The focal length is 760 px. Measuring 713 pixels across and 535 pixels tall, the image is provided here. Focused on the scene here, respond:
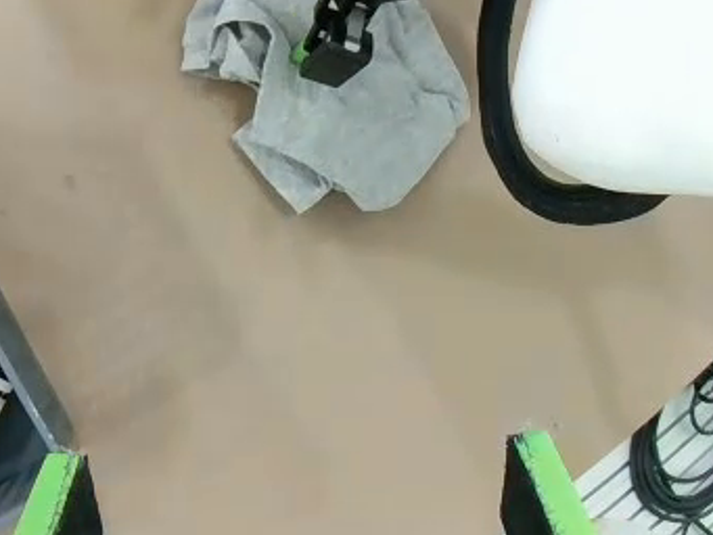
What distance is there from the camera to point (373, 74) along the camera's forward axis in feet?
1.717

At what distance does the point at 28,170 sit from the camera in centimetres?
50.5

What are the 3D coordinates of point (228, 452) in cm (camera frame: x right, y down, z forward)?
(-9.0, 13.4, 53.1)

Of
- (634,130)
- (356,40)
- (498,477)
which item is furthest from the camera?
(498,477)

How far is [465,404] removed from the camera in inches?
22.69

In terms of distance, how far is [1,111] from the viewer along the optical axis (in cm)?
50.2

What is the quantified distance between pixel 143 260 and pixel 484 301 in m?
0.260

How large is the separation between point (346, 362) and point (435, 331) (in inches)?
2.89

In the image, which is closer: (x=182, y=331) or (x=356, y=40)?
(x=356, y=40)

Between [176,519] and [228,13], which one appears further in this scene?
[176,519]

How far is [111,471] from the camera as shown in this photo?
0.509 metres

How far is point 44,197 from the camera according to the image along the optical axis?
507 mm

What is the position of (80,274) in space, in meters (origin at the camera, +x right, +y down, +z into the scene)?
(-0.195, 0.007, 0.511)

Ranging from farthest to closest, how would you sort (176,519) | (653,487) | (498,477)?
(653,487)
(498,477)
(176,519)

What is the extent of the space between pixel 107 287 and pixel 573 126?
1.190 ft

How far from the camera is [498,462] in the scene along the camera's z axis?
1.905ft

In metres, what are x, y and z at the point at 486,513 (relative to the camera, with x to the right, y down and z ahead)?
(0.105, 0.195, 0.576)

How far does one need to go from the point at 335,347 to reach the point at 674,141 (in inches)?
13.30

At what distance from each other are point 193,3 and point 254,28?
3.08 inches

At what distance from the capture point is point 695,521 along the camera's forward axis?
78.3 cm

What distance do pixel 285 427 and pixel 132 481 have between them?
118 millimetres

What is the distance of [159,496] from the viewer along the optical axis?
20.32 inches

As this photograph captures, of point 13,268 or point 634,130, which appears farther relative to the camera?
point 13,268
